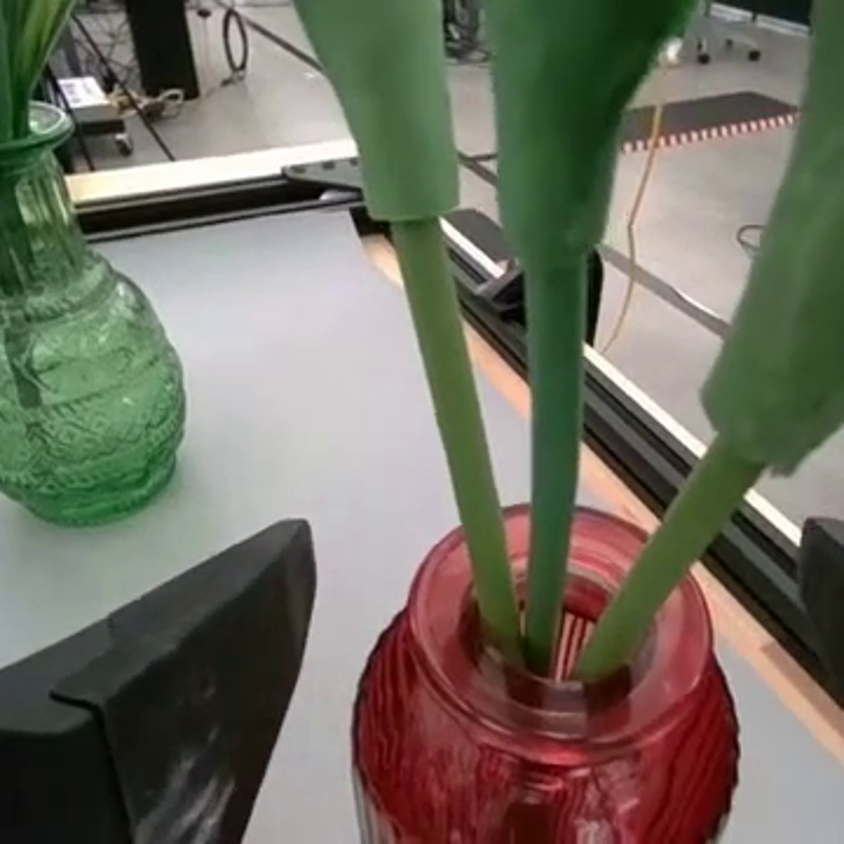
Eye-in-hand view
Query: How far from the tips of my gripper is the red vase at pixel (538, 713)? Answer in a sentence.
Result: From the fingertips, the distance to the red vase at pixel (538, 713) comes to 2.9 centimetres.
